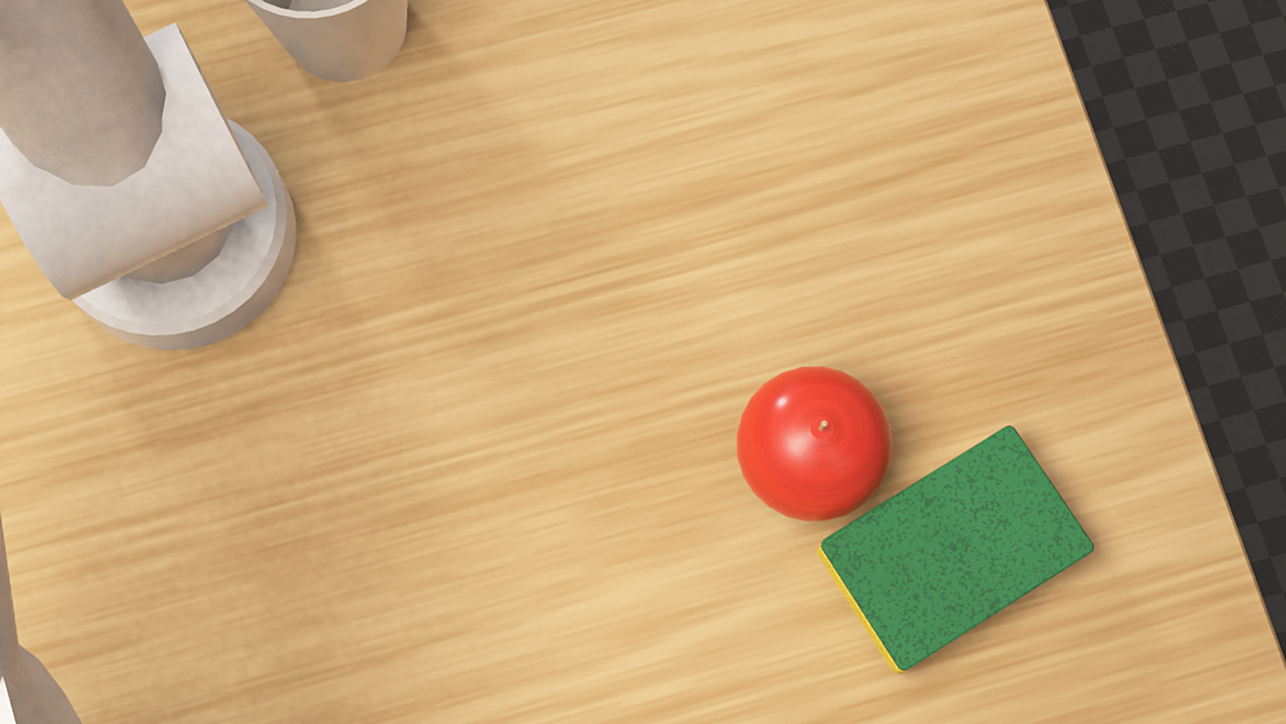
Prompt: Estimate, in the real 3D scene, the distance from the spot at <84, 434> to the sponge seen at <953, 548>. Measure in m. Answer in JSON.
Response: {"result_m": 0.405}

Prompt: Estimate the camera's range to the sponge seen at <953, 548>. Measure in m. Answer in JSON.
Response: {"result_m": 0.819}

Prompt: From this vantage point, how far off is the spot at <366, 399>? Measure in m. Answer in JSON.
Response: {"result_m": 0.857}

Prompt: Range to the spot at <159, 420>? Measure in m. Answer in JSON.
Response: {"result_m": 0.853}

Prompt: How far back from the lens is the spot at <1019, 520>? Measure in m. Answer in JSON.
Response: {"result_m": 0.822}

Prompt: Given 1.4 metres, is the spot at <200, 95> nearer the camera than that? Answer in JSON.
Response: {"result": true}

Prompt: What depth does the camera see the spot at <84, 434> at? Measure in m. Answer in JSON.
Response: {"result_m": 0.851}

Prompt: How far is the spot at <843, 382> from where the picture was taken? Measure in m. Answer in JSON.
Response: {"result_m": 0.805}

